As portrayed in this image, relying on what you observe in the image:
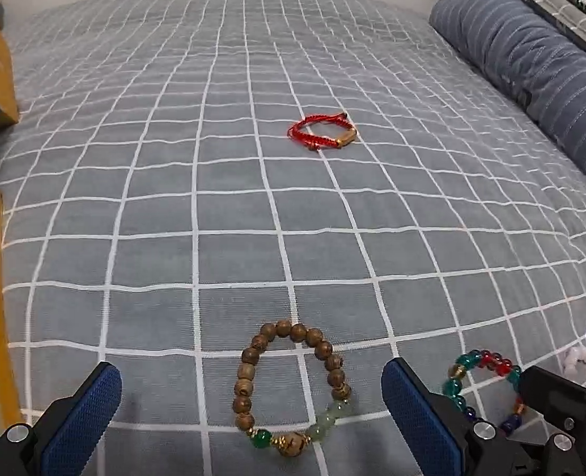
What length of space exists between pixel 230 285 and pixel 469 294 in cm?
15.2

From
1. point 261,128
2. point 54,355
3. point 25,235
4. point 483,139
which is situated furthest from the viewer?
point 483,139

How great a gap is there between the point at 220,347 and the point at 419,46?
89.7 centimetres

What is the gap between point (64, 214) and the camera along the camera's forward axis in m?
0.180

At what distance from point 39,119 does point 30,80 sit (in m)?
0.249

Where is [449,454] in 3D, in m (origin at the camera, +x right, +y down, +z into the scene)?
(0.041, 0.051, 0.060)

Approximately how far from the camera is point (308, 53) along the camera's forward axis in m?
0.501

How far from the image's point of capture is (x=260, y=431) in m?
0.119

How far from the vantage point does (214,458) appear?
11.0 centimetres

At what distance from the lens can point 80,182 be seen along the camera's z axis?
203 mm

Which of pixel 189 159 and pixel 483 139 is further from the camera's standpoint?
pixel 483 139

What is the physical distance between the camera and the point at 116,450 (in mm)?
102

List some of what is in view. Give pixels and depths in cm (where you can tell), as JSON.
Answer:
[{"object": "grey checked cover", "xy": [232, 205], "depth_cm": 20.6}, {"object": "red cord bracelet", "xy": [322, 132]}, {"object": "blue striped pillow", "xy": [571, 89]}, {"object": "brown wooden bead bracelet", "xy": [293, 395]}]

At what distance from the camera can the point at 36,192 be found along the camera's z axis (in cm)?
19.2

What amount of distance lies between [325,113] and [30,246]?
0.292 m

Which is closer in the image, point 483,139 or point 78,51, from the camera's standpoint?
point 483,139

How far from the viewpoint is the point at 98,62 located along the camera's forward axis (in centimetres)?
42.4

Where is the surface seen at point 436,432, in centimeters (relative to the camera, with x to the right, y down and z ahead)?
(4.0, 4.9, 6.9)
